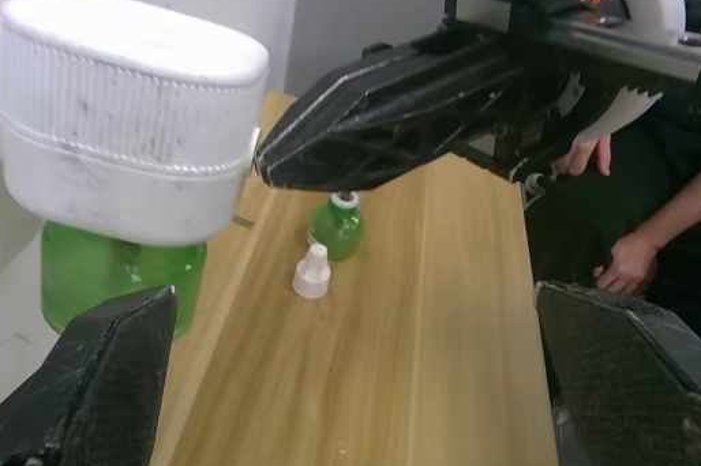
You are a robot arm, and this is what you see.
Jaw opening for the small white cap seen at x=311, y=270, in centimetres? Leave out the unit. 2.7
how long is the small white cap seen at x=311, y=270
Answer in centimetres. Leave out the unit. 4.2
